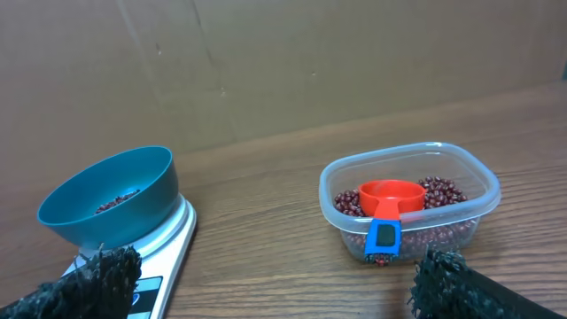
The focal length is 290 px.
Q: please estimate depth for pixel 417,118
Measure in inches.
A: About 21.6 inches
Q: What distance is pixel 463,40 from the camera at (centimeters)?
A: About 52.7 centimeters
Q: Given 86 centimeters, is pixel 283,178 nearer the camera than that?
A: Yep
